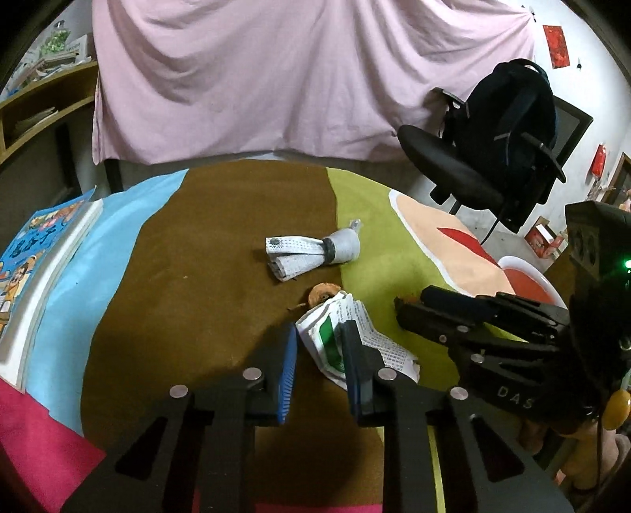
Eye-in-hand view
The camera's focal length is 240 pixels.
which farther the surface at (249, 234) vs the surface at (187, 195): the surface at (187, 195)
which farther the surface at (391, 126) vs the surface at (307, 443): the surface at (391, 126)
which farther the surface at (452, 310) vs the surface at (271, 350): the surface at (452, 310)
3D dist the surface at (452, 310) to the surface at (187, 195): 23.4 cm
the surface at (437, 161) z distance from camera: 56.8 cm
